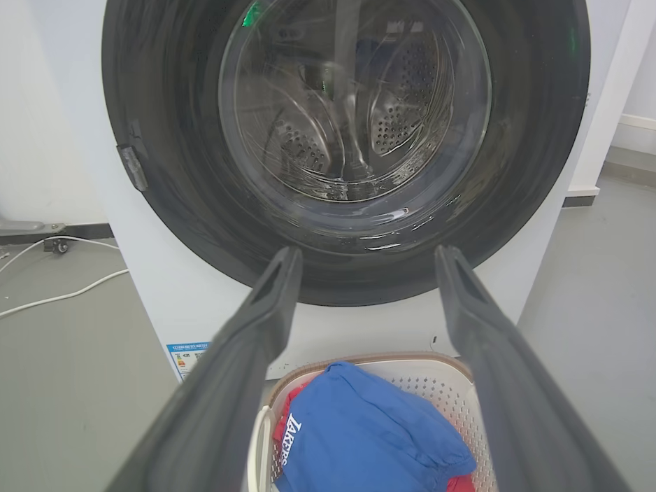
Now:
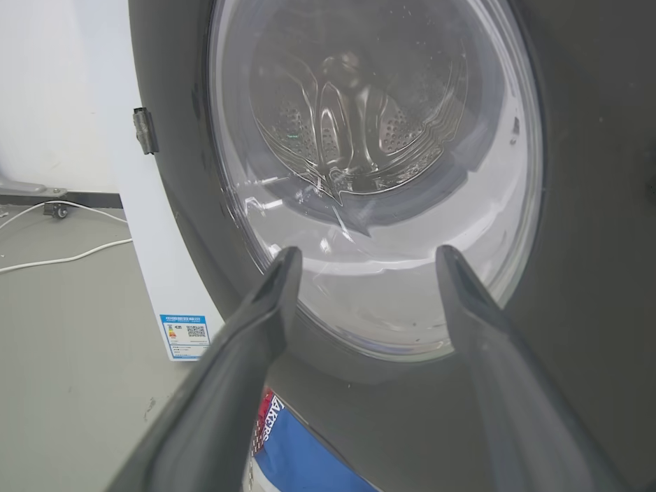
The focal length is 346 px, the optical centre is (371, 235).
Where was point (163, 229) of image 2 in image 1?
[159, 259]
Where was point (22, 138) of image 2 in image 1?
[15, 177]
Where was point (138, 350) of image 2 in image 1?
[149, 381]
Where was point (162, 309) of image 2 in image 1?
[168, 339]
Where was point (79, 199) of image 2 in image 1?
[78, 232]
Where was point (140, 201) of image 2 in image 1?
[135, 234]
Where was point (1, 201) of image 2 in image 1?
[1, 242]
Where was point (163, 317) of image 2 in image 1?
[170, 347]
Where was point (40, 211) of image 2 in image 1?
[40, 248]
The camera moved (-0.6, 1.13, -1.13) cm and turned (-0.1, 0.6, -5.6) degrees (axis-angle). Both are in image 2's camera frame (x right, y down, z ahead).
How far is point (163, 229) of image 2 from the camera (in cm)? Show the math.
In image 1: (159, 259)
Lens distortion: small
Without the rotation = (159, 259) rotated by (0.1, -0.6, 5.6) degrees = (153, 237)
Shift in x = 153 - 163 = -10 px
Pixels from centre = 153 - 371 = -218 px
Depth = (focal length * move right - pixels from centre * move ahead) / shift = (346 * (-0.6) - (-218) * (-1.13)) / (-10) = (-207.6 - 246.34) / (-10) = -453.94 / (-10) = 45.4 cm
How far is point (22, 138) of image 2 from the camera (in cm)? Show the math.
In image 1: (15, 177)
Lens distortion: too large to triangulate
Estimated depth: about 90.0 cm
